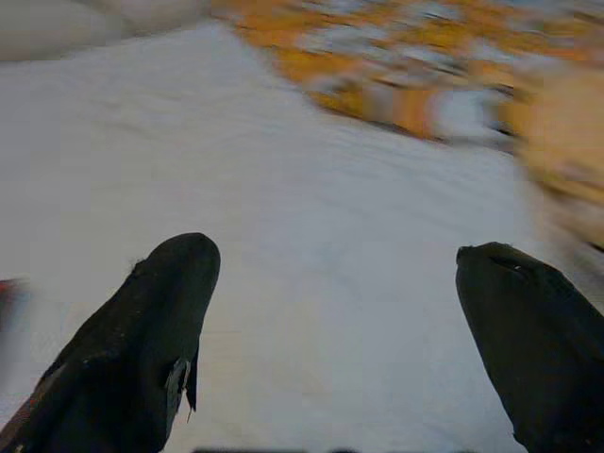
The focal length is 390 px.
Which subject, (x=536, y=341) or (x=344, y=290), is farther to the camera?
(x=344, y=290)

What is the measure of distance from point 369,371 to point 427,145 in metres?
0.352

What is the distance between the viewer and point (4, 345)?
13.34 inches

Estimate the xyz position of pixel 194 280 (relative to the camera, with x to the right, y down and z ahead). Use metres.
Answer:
(-0.025, 0.012, 0.085)

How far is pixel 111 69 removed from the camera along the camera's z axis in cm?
91.8

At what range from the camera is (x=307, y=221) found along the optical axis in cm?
44.6

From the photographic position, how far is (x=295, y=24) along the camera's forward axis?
1018mm

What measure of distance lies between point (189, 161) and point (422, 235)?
35.4cm

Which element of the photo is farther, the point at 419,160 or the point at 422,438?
the point at 419,160

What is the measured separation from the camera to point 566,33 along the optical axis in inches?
32.66

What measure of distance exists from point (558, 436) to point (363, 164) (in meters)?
0.479

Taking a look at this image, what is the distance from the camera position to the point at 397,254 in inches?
15.70

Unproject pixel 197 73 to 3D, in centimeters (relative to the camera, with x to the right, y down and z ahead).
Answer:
(-24.7, -35.1, 87.0)

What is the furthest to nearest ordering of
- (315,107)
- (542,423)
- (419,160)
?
1. (315,107)
2. (419,160)
3. (542,423)

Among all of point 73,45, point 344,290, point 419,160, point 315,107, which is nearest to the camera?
point 344,290

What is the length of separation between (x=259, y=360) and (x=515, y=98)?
0.496 metres

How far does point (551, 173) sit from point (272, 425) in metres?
0.402

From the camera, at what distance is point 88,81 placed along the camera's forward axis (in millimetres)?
877

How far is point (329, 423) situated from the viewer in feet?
0.949

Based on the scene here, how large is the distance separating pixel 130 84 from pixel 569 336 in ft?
3.159

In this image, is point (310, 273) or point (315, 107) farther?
point (315, 107)

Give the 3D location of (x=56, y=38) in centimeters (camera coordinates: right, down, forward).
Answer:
(-63.7, -48.1, 96.8)

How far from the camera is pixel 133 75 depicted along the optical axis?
889mm
